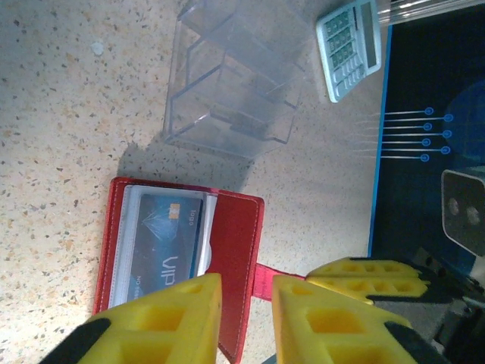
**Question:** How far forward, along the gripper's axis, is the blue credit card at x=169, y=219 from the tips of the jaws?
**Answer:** 4.3 inches or so.

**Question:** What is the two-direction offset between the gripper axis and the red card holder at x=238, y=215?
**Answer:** Shift 0.2 inches left and 1.6 inches down.

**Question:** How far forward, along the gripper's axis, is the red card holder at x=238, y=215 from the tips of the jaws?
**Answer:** 4.1 inches or so.

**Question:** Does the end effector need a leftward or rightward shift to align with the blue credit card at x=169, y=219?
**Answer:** My answer: left.

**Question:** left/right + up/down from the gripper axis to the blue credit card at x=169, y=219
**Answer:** It's 2.2 inches left and 1.9 inches down.

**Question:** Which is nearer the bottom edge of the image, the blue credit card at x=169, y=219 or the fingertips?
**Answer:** The fingertips are closer to the bottom edge than the blue credit card at x=169, y=219.

